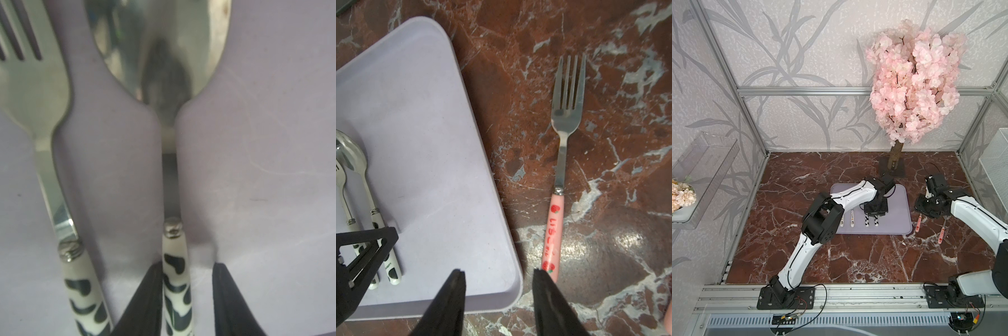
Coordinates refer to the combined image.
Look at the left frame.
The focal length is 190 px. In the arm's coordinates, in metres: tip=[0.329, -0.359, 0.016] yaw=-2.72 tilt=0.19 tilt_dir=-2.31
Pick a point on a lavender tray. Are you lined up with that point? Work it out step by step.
Lavender tray: at (326, 145)
Going straight down, the gripper lands at: (187, 273)
Error right in the image ≈ 0.056 m
Error up in the image ≈ 0.061 m
Image right, in the arm's axes = (cos(yaw), sin(yaw)) = (cos(-2.72), sin(-2.72)) = (-0.912, -0.409)
Image up, in the arm's axes = (-sin(yaw), cos(yaw)) = (0.409, -0.912)
Move = error right * image right + error up * image up = 0.056 * (-0.912, -0.409) + 0.061 * (0.409, -0.912) = (-0.026, -0.079) m
Goal = tip + move = (0.329, -0.359) + (-0.026, -0.079) = (0.303, -0.438) m
Distance to move = sqrt((-0.026)^2 + (-0.079)^2) = 0.083 m
Lined up (within 0.02 m)? 0.083 >= 0.02, so no
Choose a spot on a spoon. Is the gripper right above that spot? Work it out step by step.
Spoon: at (166, 58)
Going straight down, the gripper lands at: (187, 273)
Error right in the image ≈ -0.007 m
Error up in the image ≈ 0.090 m
Image right, in the arm's axes = (cos(yaw), sin(yaw)) = (cos(-2.72), sin(-2.72)) = (-0.912, -0.409)
Image up, in the arm's axes = (-sin(yaw), cos(yaw)) = (0.409, -0.912)
Move = error right * image right + error up * image up = -0.007 * (-0.912, -0.409) + 0.090 * (0.409, -0.912) = (0.043, -0.079) m
Goal = tip + move = (0.329, -0.359) + (0.043, -0.079) = (0.372, -0.438) m
Distance to move = sqrt(0.043^2 + (-0.079)^2) = 0.090 m
Lined up (within 0.02 m)? 0.090 >= 0.02, so no
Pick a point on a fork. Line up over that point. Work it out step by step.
Fork: at (30, 86)
Going straight down, the gripper lands at: (187, 273)
Error right in the image ≈ -0.045 m
Error up in the image ≈ 0.083 m
Image right, in the arm's axes = (cos(yaw), sin(yaw)) = (cos(-2.72), sin(-2.72)) = (-0.912, -0.409)
Image up, in the arm's axes = (-sin(yaw), cos(yaw)) = (0.409, -0.912)
Move = error right * image right + error up * image up = -0.045 * (-0.912, -0.409) + 0.083 * (0.409, -0.912) = (0.075, -0.057) m
Goal = tip + move = (0.329, -0.359) + (0.075, -0.057) = (0.404, -0.416) m
Distance to move = sqrt(0.075^2 + (-0.057)^2) = 0.094 m
Lined up already (within 0.02 m)? 0.094 >= 0.02, so no
